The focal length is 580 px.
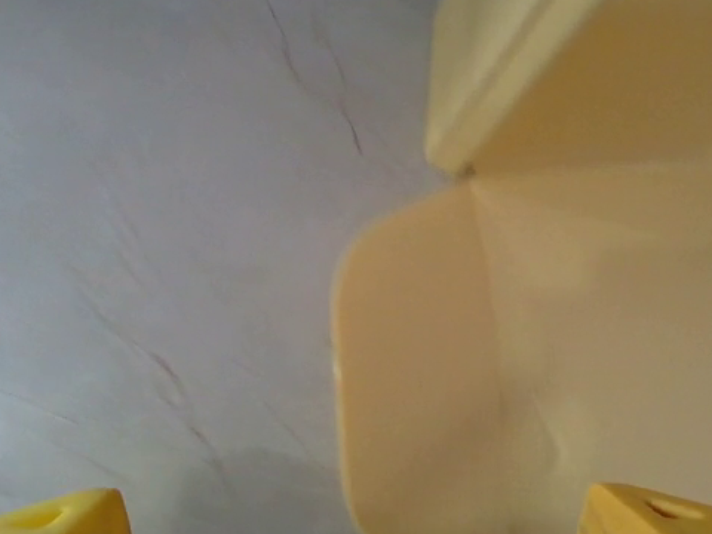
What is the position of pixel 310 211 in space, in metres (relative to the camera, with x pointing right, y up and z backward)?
(-0.010, 0.013, -0.135)

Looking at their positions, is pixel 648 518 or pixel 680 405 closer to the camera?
pixel 648 518

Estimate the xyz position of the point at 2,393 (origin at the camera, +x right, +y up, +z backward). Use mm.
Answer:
(-74, -27, -119)

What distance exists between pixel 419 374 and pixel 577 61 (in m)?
0.089

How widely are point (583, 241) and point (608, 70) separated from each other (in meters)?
0.046

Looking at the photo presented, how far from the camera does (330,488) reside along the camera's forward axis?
0.400ft

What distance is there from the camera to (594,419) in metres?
0.132

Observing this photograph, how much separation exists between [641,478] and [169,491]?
104 mm

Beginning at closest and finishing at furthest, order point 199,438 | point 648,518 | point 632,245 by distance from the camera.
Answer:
point 648,518 → point 199,438 → point 632,245

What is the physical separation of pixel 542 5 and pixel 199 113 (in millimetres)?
81

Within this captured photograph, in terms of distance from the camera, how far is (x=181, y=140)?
0.135 meters

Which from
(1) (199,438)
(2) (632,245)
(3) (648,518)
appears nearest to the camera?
(3) (648,518)

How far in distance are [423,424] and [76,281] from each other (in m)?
0.082

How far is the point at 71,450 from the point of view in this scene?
118 millimetres

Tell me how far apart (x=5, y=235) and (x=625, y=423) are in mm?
145

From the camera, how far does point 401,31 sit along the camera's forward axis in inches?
5.77

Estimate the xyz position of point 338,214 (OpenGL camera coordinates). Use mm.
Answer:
(-4, 12, -135)

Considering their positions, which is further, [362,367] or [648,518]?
[362,367]

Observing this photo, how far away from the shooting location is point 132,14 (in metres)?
0.140

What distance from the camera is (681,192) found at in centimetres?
14.6

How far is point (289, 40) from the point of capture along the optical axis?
143 mm

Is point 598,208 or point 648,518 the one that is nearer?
point 648,518

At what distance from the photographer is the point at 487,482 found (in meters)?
0.126
